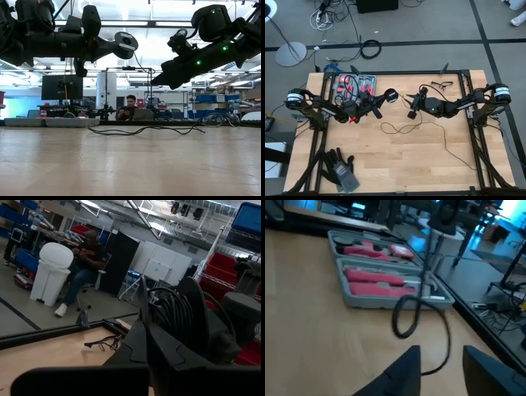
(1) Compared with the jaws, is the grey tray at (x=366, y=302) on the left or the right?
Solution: Left
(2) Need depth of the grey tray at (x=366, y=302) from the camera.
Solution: 31.6 cm
